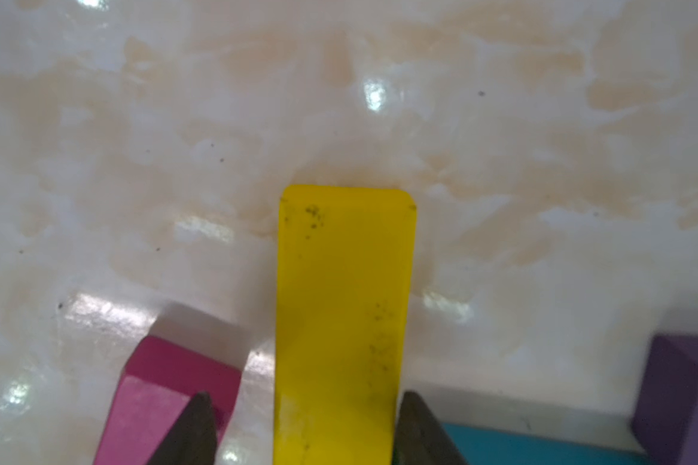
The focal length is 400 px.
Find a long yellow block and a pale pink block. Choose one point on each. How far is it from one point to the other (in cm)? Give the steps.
Long yellow block: at (347, 231), depth: about 8.5 cm
Pale pink block: at (167, 373), depth: about 9.9 cm
Gap in the image plane: about 5.5 cm
Depth gap = 9.9 - 8.5 = 1.4 cm
Distance = sqrt(gap in the image plane^2 + depth gap^2) = sqrt(5.5^2 + 1.4^2) = 5.7 cm
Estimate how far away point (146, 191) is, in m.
0.102
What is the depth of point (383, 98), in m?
0.095
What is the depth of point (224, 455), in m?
0.118
